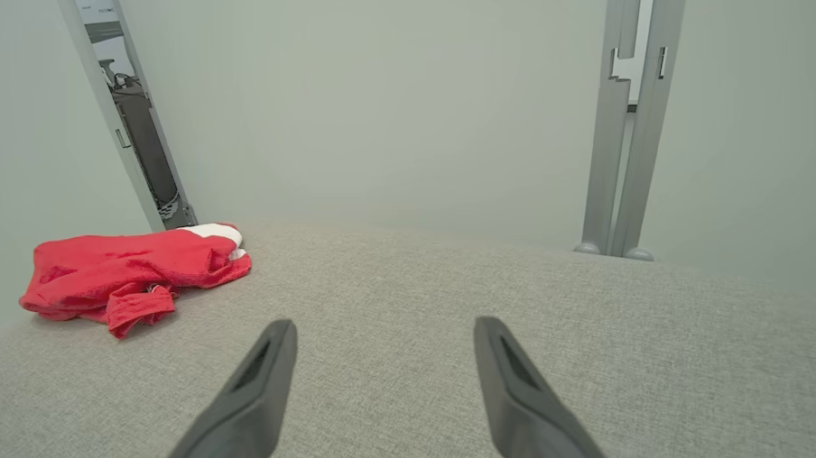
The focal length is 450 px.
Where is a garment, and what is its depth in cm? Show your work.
Position in the image: (110, 280)
Endpoints: (24, 294), (247, 272)
Apparent size = √((247 - 24)² + (294 - 272)²) = 224 px
Physical size ≈ 20.7 cm
Distance from the camera = focal length · physical size / apparent size = 450 · 20.7 / 224 = 41.6 cm
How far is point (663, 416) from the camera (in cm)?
22.1
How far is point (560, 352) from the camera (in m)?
0.273
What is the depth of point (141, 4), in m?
0.926
